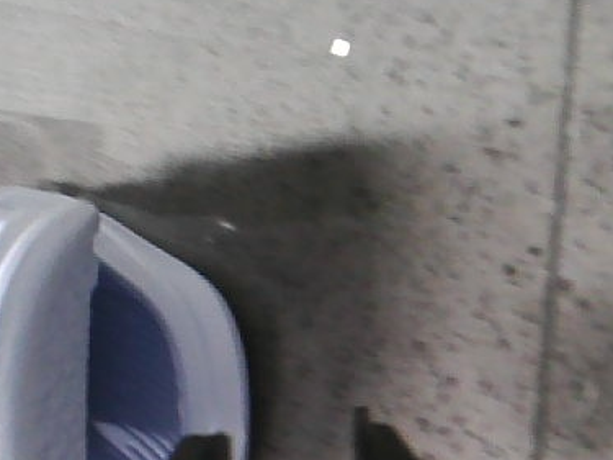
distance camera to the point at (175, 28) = 11.3 inches
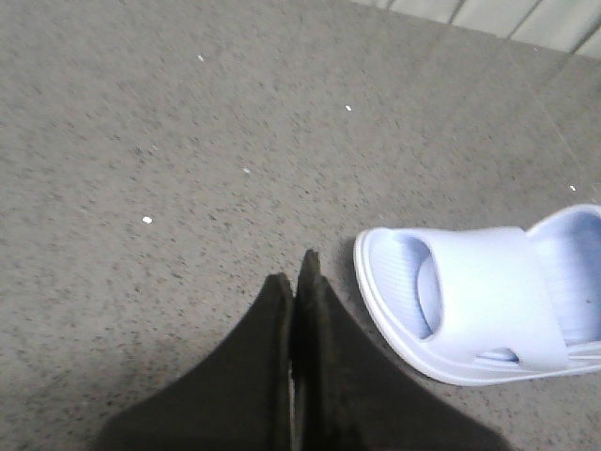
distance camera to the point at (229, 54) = 16.7 inches
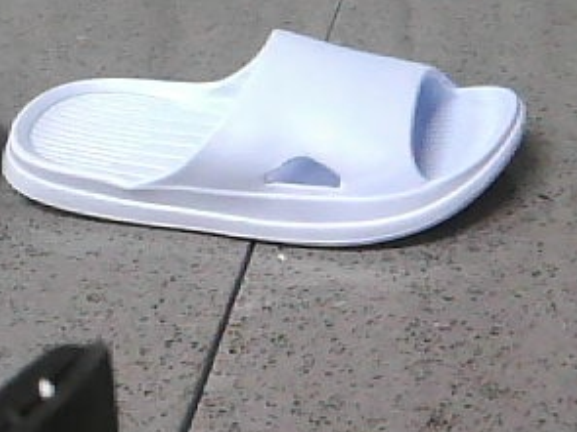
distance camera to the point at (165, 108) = 18.2 inches
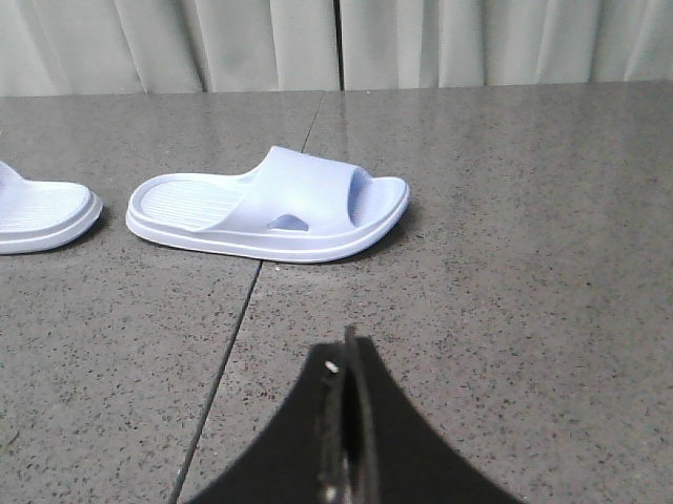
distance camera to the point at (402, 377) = 12.0 inches
